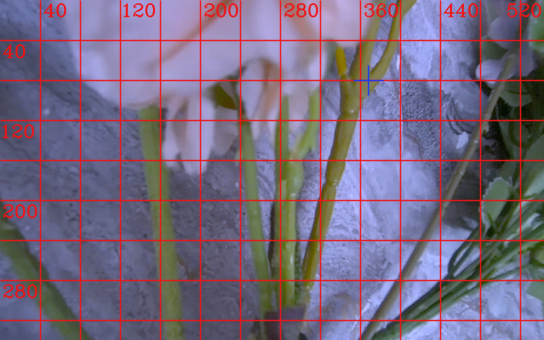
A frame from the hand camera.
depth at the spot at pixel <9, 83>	9 cm
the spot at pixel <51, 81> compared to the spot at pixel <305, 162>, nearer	The spot at pixel <51, 81>
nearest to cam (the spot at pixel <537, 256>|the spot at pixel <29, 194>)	The spot at pixel <29, 194>
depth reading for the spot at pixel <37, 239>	8 cm
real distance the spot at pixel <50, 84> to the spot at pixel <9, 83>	1 cm
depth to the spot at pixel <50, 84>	9 cm
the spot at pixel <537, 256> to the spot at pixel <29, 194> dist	21 cm
